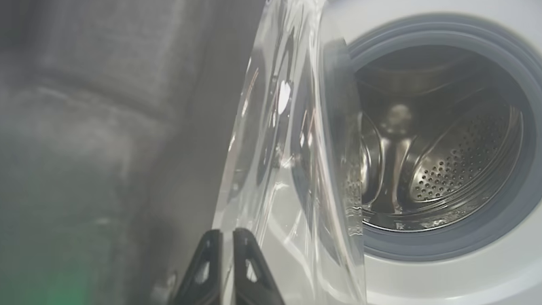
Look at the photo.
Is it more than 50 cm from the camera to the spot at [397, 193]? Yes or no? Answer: Yes.
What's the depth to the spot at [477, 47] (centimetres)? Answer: I'd estimate 44.0 cm.
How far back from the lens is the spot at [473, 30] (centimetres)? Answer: The camera is 43.8 cm from the spot at [473, 30].
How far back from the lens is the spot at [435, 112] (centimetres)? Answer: Around 77.8 cm.
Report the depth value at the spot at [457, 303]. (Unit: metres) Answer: Roughly 0.503 m.
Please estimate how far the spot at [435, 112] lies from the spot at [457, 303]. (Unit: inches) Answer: That's roughly 16.6 in.
